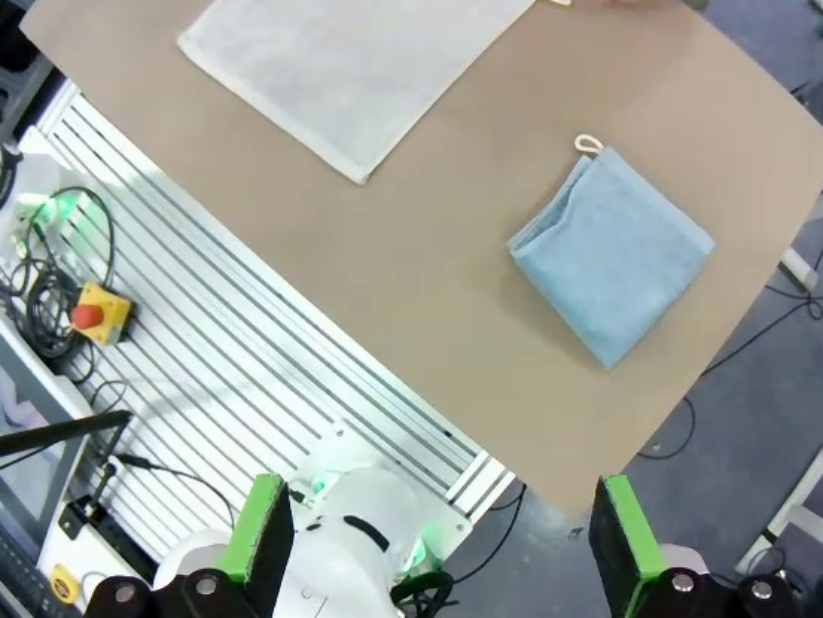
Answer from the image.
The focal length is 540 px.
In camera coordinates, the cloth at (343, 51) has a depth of 58 cm.
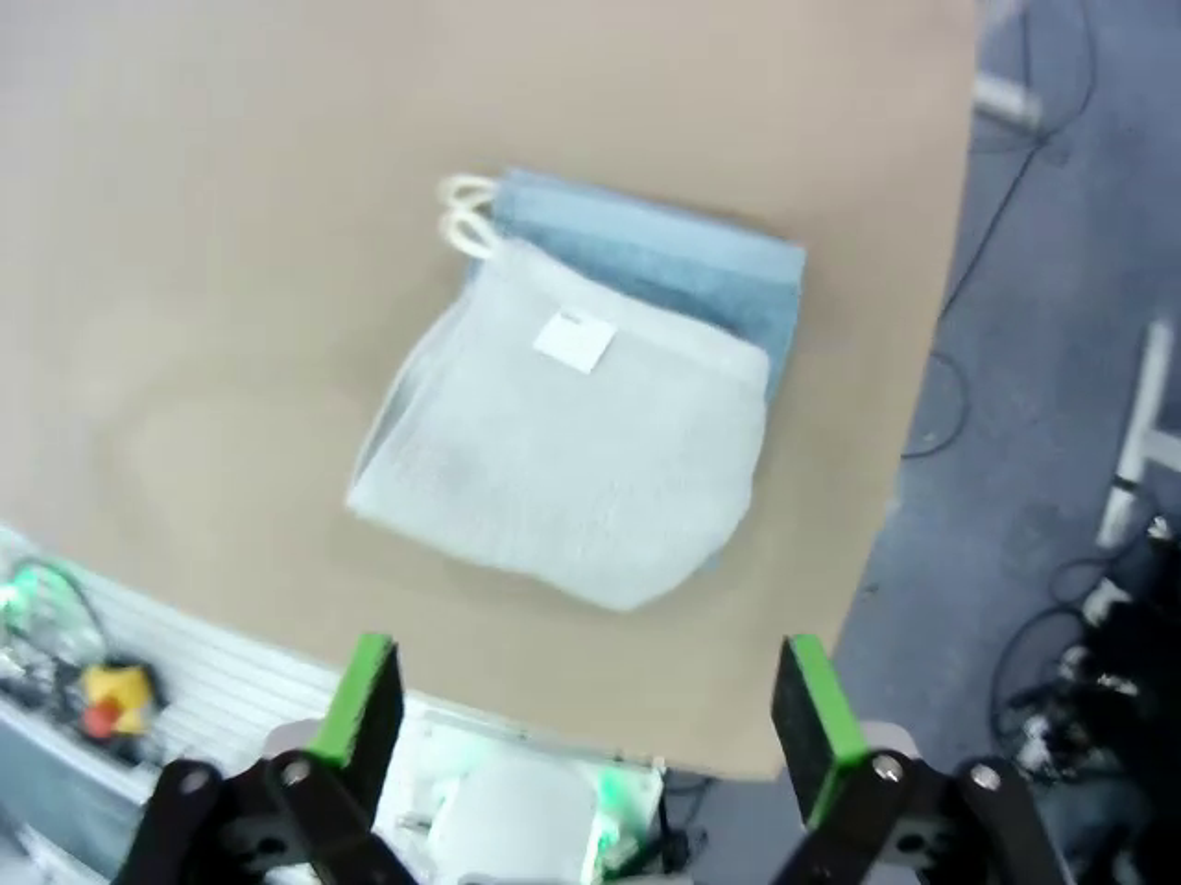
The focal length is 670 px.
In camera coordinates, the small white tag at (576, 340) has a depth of 31 cm.
